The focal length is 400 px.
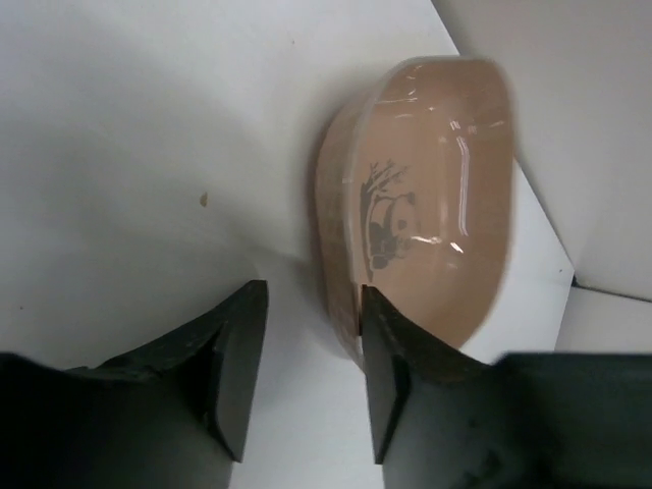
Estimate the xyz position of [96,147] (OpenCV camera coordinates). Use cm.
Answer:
(-5.9, -2.6, 10.2)

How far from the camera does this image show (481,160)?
224mm

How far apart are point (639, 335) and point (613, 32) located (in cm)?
53.5

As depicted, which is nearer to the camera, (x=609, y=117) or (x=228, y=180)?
(x=228, y=180)

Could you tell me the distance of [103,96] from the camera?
0.102 m

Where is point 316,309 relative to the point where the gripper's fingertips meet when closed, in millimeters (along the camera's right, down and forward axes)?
(2, 10, 27)

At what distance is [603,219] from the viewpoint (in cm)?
40.2

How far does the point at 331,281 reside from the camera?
6.42 inches

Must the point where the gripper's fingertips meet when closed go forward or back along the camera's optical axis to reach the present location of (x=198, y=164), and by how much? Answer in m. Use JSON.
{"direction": "back", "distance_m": 0.026}

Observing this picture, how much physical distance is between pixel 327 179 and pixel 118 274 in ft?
0.249

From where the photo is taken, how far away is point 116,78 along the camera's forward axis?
0.103 meters

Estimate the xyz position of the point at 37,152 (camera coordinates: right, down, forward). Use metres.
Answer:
(-0.068, -0.023, 0.093)

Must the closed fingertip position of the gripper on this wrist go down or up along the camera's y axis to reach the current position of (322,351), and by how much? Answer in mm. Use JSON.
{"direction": "down", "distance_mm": 31}

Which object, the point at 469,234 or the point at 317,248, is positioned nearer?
the point at 317,248

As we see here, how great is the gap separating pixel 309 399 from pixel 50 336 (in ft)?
0.371

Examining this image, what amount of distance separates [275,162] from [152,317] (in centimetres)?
6.8

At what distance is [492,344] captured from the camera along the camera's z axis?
1.204 ft

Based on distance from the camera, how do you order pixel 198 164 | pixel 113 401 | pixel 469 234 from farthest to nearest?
pixel 469 234
pixel 198 164
pixel 113 401

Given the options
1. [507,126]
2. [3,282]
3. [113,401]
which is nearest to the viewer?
[113,401]

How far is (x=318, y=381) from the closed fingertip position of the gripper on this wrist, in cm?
5.8

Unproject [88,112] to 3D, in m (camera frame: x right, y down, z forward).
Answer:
(-0.060, -0.034, 0.100)

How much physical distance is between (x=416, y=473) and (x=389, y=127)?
156 mm

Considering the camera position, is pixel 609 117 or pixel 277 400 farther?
pixel 609 117

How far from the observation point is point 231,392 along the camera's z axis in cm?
9.8

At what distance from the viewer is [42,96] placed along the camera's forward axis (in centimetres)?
9.2

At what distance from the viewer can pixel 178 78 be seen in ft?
0.377
